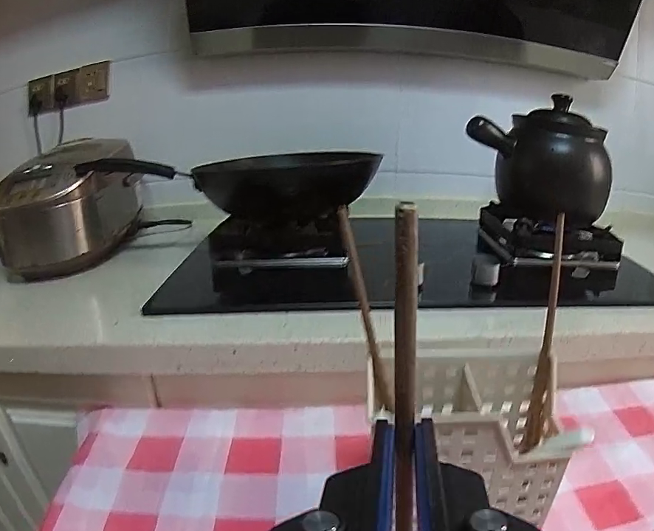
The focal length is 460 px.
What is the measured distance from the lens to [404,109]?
0.961 m

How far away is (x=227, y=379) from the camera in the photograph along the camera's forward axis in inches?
19.65

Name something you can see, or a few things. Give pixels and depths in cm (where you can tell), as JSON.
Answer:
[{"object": "black hob", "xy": [421, 273]}, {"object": "cream perforated utensil holder", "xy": [502, 449], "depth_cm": 26.5}, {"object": "red-checked tablecloth", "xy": [184, 486], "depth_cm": 39.3}, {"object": "black clay pot", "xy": [554, 162], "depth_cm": 63.7}, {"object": "brown wooden chopstick", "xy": [404, 338]}, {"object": "rice cooker", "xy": [67, 214], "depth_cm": 67.7}]

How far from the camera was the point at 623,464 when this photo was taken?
366mm

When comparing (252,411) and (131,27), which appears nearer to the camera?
(252,411)

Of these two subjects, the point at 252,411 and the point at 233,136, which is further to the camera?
the point at 233,136

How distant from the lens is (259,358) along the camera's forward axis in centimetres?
47.5

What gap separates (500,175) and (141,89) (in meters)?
0.804

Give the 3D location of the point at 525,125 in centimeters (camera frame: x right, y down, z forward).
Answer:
(31.2, -23.8, 67.1)

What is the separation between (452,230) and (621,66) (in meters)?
0.655

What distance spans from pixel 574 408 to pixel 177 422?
0.474 meters

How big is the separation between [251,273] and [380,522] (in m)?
0.588

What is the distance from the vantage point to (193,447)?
17.67 inches

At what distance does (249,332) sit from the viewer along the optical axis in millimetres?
495

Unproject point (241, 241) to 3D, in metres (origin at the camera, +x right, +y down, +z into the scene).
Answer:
(-0.128, -0.037, 0.677)

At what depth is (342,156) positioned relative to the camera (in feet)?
2.680

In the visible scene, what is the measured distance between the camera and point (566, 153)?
628 mm
